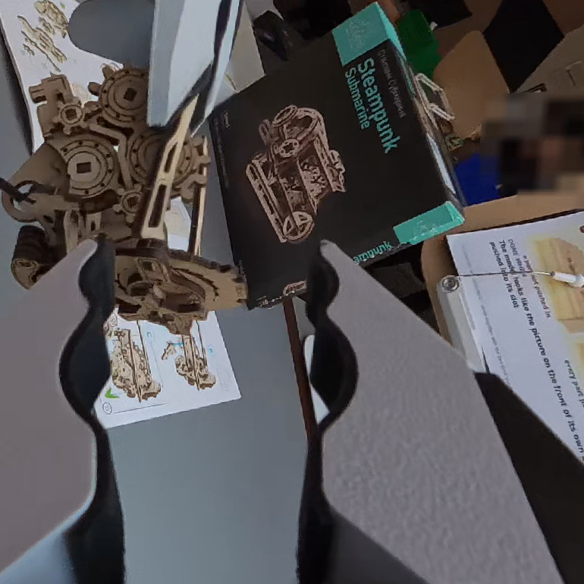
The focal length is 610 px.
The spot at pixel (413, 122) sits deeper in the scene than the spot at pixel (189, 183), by 26.1 centimetres.
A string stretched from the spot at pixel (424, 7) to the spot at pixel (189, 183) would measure 330.5 centimetres.
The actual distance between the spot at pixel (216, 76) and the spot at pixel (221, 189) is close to 32.1 centimetres.
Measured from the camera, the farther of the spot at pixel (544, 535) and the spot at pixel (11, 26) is the spot at pixel (11, 26).
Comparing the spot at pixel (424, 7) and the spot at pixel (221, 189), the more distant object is the spot at pixel (424, 7).
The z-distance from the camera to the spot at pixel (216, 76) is 20.4 centimetres.
